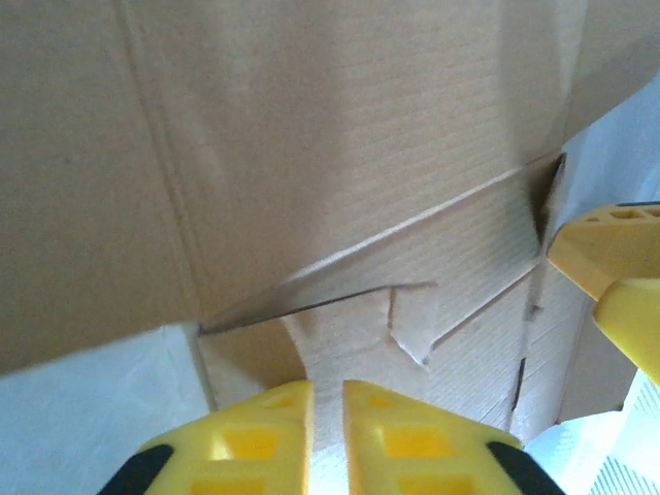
Is pixel (189, 123) in front of pixel (570, 300), as seen from the camera?
Answer: Yes.
From the camera, how far is pixel (518, 353)? Measure in centimeters. Round it.
Answer: 20 cm.
Would you say pixel (336, 176) is behind pixel (630, 159), depth-wise, from the camera's view?
Answer: No.
